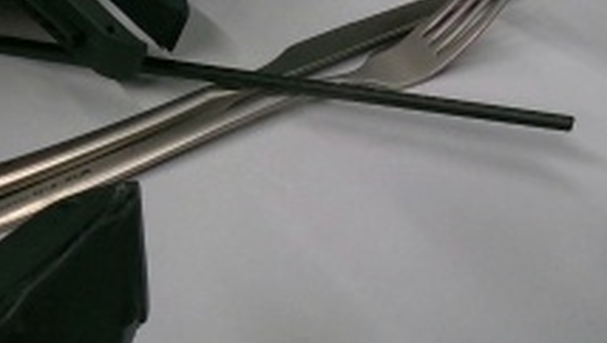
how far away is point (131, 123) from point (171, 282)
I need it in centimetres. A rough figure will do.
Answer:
~6 centimetres
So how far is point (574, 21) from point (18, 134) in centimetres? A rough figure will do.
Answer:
~20 centimetres
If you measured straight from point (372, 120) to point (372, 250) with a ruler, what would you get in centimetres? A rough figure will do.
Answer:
~5 centimetres
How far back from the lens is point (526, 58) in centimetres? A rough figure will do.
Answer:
~20 centimetres
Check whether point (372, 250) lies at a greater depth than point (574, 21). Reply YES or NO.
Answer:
NO
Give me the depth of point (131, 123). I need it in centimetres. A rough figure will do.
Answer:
~21 centimetres
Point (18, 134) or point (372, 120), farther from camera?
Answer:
Point (18, 134)
